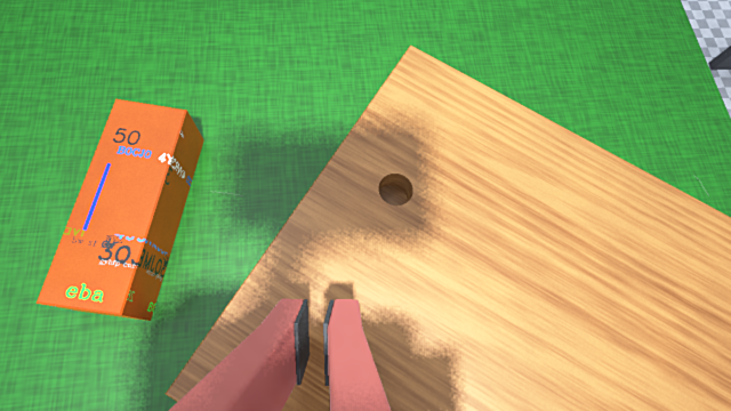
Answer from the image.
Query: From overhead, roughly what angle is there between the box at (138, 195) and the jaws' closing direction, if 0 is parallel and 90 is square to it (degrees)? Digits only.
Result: 83
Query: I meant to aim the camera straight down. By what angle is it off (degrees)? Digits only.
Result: 20
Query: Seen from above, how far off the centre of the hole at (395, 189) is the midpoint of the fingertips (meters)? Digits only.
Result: 0.067
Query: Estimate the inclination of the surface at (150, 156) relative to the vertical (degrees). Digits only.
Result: 90
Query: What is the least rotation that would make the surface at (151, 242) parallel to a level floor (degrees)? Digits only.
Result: 89
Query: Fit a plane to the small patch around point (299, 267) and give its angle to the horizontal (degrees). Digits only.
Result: 0
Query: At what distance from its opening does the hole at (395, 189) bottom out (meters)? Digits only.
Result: 0.014
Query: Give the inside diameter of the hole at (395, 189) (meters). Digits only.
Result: 0.015
